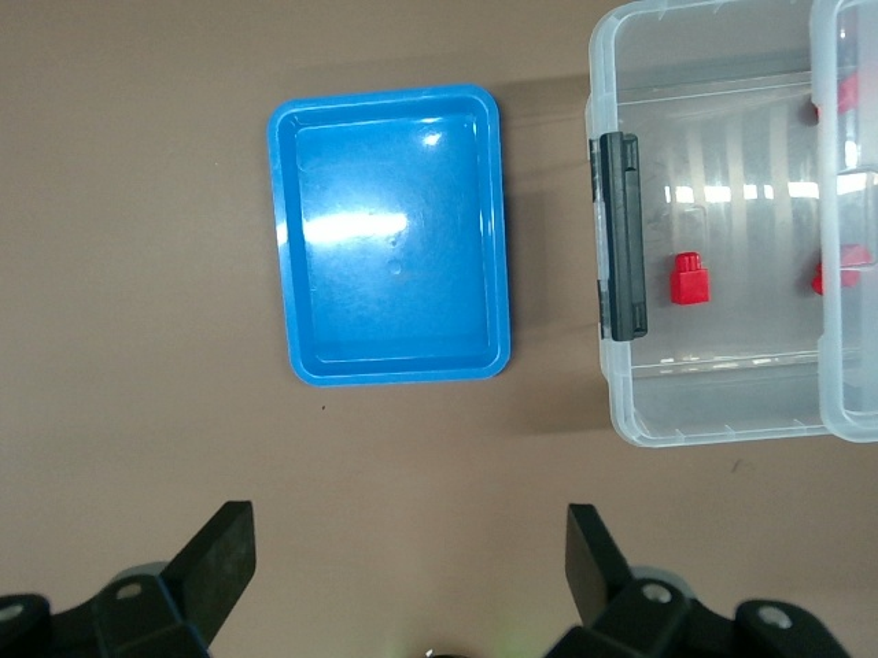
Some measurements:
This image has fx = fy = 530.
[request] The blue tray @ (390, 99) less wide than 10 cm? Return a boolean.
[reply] false
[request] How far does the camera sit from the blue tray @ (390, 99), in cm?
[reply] I'd estimate 59.4 cm.
